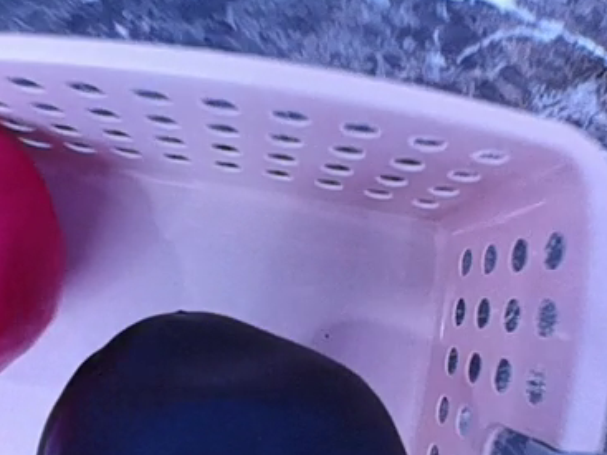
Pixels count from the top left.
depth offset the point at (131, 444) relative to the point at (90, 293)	-3.9 inches
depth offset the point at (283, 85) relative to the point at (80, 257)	-2.6 inches
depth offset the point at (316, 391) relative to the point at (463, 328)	-2.9 inches
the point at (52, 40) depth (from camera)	4.0 inches
